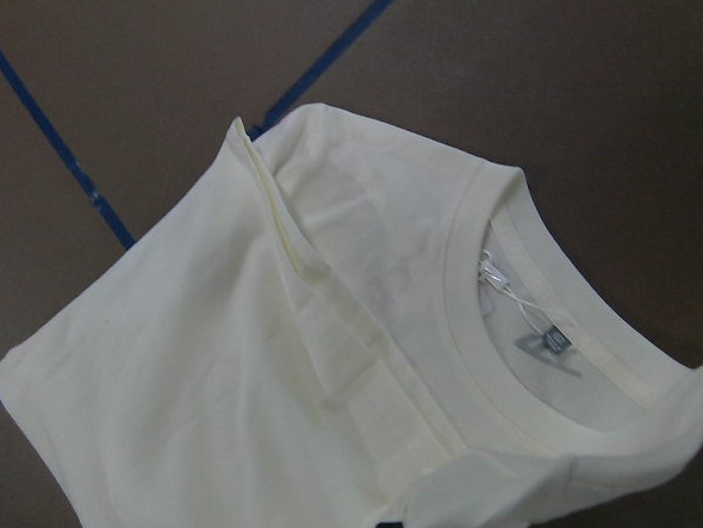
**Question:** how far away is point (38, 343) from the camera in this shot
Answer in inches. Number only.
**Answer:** 17

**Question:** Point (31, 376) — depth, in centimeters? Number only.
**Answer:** 42

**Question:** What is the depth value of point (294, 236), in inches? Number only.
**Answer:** 14

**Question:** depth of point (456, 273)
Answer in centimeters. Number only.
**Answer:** 32

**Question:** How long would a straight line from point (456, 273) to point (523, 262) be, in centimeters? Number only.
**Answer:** 4

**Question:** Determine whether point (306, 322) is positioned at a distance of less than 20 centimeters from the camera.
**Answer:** No

